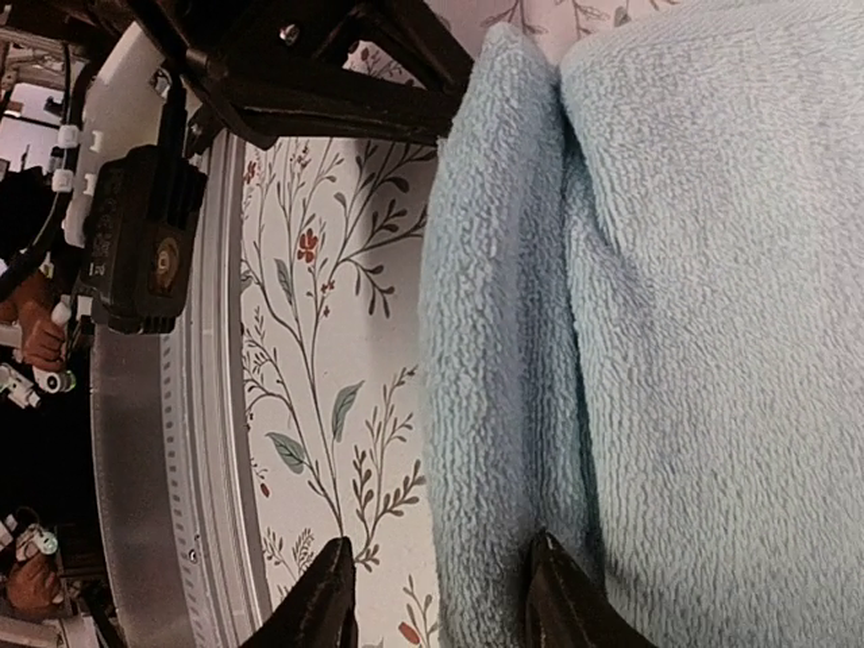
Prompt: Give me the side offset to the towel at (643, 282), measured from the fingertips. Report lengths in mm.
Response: 45 to the right

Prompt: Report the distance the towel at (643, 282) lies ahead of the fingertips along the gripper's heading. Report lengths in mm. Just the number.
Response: 27

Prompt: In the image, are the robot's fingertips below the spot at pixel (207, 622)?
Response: no

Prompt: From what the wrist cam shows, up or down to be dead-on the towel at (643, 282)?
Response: up

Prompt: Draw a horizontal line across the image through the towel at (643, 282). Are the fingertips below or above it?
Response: below

